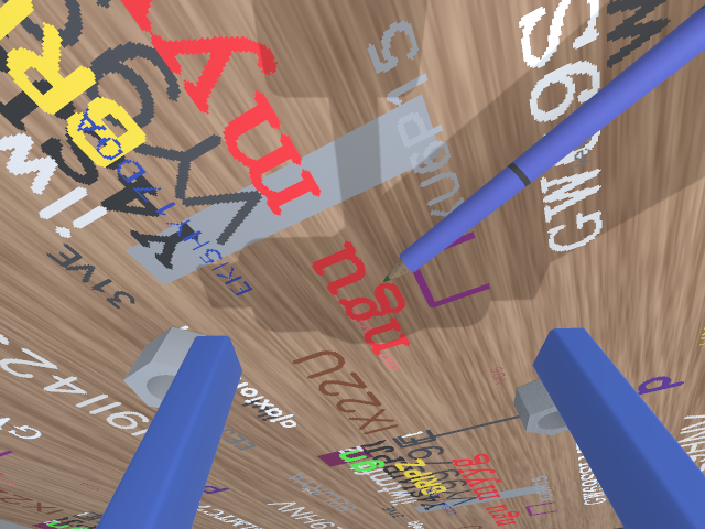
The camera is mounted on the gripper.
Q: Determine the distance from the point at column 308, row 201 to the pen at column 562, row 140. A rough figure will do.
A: 8 centimeters
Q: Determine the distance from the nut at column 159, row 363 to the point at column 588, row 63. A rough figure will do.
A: 19 centimeters
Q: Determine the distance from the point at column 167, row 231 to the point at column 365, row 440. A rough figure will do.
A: 19 centimeters
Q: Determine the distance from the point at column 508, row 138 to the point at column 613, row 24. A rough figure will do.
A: 4 centimeters
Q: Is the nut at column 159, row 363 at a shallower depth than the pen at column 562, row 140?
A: no
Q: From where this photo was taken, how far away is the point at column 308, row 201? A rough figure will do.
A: 11 centimeters
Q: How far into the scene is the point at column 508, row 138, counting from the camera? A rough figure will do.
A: 10 centimeters
